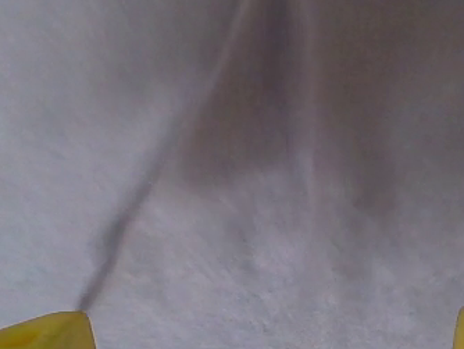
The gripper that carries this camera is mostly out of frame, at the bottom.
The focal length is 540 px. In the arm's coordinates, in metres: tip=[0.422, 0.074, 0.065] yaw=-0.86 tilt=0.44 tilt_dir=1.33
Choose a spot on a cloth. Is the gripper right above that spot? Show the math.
Cloth: pixel (425, 6)
Spot straight below the gripper: (321, 249)
Gap right in the picture ≈ 0.025 m
Gap up in the picture ≈ 0.060 m
Picture right, in the arm's axes = (cos(yaw), sin(yaw)) = (cos(-0.86), sin(-0.86)) = (0.652, -0.758)
Picture up, in the arm's axes = (-sin(yaw), cos(yaw)) = (0.758, 0.652)
Move = gap right · picture right + gap up · picture up = 0.025 · (0.652, -0.758) + 0.060 · (0.758, 0.652) = (0.062, 0.020) m
Target = tip + move = (0.422, 0.074) + (0.062, 0.020) = (0.484, 0.094) m
Length of the move = √(0.062² + 0.020²) = 0.065 m
Lined up (within 0.02 m)? 0.065 ≥ 0.02, so no
